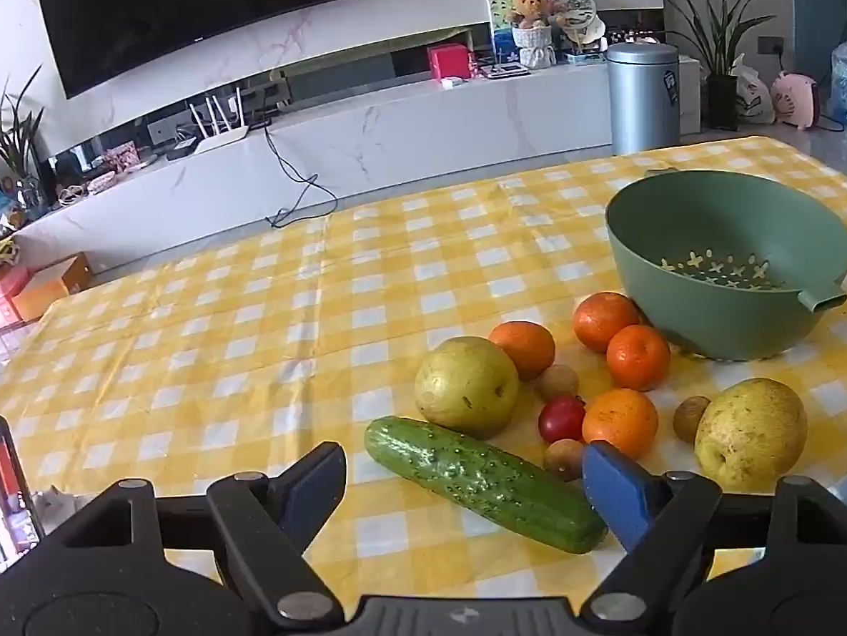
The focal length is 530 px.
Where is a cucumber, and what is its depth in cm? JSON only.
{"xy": [494, 483], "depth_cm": 26.9}
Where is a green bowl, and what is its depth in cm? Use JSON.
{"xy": [732, 264], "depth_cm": 44.8}
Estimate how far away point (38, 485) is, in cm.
34.8
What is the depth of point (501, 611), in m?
0.060
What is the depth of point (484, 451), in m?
0.285
